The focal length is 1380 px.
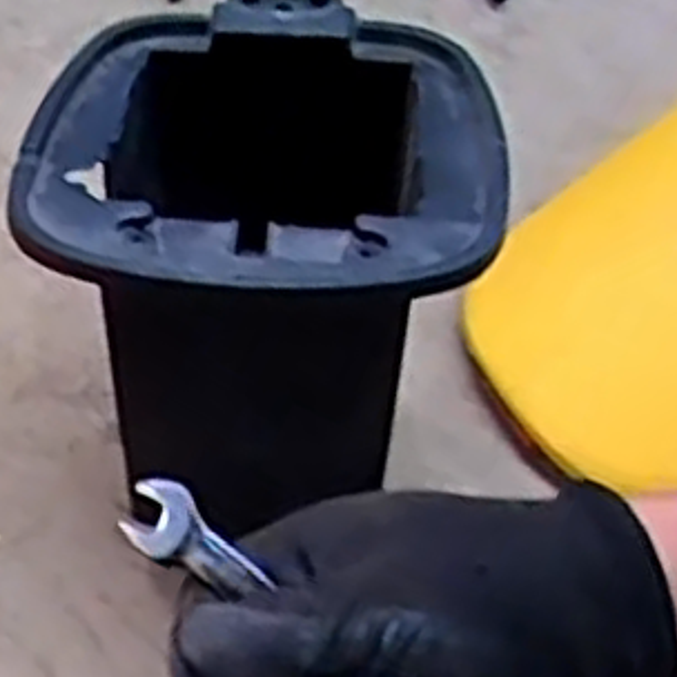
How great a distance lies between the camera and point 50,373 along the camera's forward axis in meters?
1.038

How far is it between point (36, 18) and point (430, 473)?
0.648m

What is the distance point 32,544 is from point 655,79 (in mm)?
756

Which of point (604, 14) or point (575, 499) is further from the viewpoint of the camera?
point (604, 14)

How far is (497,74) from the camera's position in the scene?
1.342 m

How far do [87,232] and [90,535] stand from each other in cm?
37.1

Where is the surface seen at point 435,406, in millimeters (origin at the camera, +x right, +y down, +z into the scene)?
(70, 50, 1034)

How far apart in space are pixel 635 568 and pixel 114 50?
54.5 centimetres

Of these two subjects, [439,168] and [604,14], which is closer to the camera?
[439,168]

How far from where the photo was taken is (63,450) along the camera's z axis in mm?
994

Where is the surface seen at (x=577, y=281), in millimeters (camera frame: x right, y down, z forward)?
(171, -41, 1019)

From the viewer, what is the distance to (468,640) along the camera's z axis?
0.380 m

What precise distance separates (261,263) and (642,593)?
293mm

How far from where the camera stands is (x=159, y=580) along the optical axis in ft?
3.061

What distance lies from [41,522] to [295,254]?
1.305 ft

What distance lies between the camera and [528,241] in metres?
1.015

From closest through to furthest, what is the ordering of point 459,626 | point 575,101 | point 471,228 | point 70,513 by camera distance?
point 459,626, point 471,228, point 70,513, point 575,101

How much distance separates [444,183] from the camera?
0.726 metres

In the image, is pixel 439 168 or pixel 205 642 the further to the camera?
pixel 439 168

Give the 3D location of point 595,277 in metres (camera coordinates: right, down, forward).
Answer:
(0.183, -0.044, 1.017)

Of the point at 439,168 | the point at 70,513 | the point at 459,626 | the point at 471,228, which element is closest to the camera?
the point at 459,626

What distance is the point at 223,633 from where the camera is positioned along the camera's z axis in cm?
38.3

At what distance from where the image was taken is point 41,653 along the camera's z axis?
885 millimetres
